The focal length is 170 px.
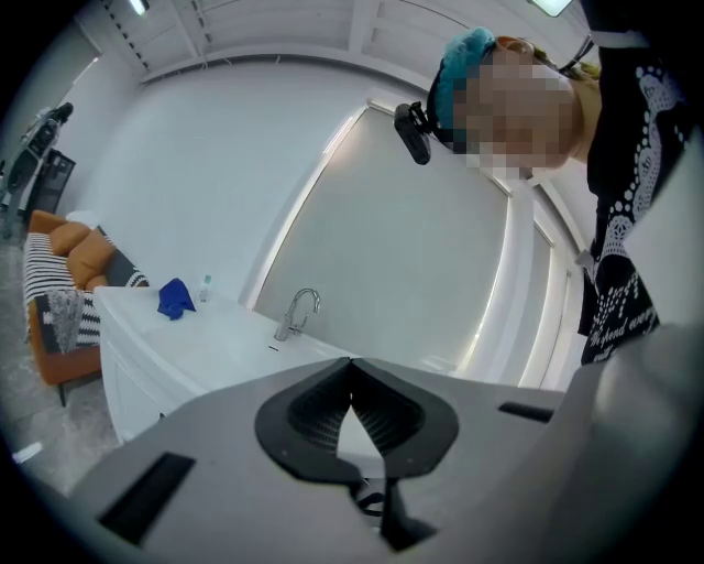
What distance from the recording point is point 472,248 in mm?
1092

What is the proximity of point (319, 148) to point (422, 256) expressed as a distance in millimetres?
909

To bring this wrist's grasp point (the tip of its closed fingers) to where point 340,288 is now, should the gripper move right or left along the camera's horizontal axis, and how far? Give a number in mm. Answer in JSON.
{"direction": "left", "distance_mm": 57}

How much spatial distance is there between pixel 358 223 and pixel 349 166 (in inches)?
16.14

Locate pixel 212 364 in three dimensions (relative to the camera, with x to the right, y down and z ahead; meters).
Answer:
(-0.354, 0.221, 0.332)

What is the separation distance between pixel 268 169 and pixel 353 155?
22.82 inches

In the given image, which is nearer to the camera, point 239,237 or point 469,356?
point 239,237

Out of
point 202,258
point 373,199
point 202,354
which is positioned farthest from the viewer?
point 373,199

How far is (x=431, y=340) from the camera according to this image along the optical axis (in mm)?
1029

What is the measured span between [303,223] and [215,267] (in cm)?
53.2

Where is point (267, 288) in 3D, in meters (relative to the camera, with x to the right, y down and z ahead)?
(-0.460, 0.049, 0.885)

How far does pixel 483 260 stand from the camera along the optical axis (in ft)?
3.635

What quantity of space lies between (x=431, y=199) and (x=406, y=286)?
65.9cm

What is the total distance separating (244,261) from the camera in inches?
27.88

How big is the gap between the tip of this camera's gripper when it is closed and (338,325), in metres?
0.854

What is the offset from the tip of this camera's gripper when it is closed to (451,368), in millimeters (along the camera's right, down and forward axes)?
(240, 162, 225)

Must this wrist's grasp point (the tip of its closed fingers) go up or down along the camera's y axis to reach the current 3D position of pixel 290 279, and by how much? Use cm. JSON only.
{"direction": "up", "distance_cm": 5.5}

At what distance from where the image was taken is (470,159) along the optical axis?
1.131m

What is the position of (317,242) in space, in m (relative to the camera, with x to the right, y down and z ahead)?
(-0.182, -0.211, 0.932)

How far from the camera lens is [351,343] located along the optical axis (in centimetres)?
94.4

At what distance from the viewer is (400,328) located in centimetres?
99.4

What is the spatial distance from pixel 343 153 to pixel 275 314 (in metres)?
1.131

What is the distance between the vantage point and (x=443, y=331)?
1044mm

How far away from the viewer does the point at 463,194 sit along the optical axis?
3.589ft

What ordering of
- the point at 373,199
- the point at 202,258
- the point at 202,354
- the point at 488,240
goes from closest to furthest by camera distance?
the point at 202,354 → the point at 202,258 → the point at 373,199 → the point at 488,240

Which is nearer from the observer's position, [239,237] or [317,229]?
[239,237]

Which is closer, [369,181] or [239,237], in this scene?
[239,237]
